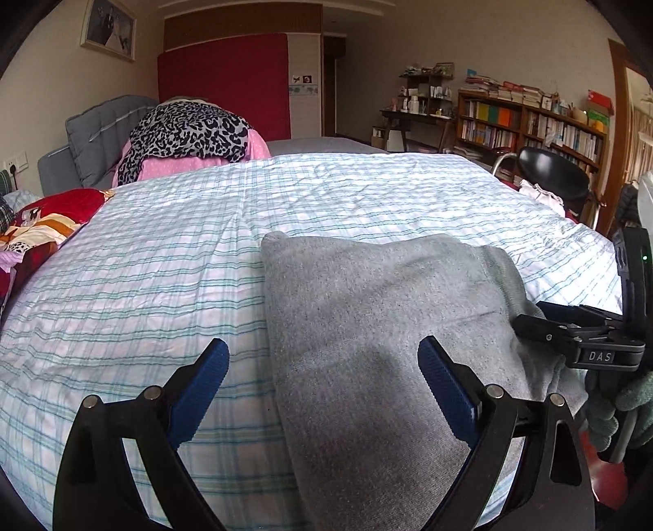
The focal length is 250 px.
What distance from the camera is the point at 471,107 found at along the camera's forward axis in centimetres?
188.4

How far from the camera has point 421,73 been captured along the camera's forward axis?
230.4 cm

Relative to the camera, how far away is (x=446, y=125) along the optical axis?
211.0 centimetres

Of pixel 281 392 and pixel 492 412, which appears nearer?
pixel 492 412

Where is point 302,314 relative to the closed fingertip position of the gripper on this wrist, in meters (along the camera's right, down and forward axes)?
(-0.014, -0.005, 0.033)

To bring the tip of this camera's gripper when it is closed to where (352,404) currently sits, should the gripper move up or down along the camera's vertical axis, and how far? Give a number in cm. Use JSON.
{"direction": "down", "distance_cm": 3.3}

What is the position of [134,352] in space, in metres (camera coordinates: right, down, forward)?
(-0.175, 0.077, 0.175)

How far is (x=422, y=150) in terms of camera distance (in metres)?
2.772

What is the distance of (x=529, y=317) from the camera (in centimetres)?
14.8

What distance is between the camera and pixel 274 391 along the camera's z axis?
5.87 inches

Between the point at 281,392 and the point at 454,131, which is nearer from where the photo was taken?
the point at 281,392

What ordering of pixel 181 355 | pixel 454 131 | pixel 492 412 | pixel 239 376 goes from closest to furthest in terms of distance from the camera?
pixel 492 412 < pixel 239 376 < pixel 181 355 < pixel 454 131

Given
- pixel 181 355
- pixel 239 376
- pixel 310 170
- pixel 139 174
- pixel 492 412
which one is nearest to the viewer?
pixel 492 412

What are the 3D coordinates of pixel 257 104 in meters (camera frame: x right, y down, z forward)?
(-0.895, -2.239, 2.804)

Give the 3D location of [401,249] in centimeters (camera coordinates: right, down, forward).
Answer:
(7.0, -1.8, 21.8)

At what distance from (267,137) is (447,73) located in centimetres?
253.8

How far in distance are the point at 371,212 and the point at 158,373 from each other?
0.400m

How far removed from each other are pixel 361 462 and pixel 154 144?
121.1 centimetres

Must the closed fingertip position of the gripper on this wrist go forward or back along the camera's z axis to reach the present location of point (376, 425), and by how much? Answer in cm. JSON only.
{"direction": "back", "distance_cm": 2.9}

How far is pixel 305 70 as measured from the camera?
2.961 meters

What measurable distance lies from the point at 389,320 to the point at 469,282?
0.279 feet

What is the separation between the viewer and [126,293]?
0.240m

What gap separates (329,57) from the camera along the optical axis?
13.674 ft

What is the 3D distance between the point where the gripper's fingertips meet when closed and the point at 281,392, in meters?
0.041

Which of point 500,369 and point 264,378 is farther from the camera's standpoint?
point 264,378

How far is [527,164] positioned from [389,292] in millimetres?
1328

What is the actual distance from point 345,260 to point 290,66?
4012mm
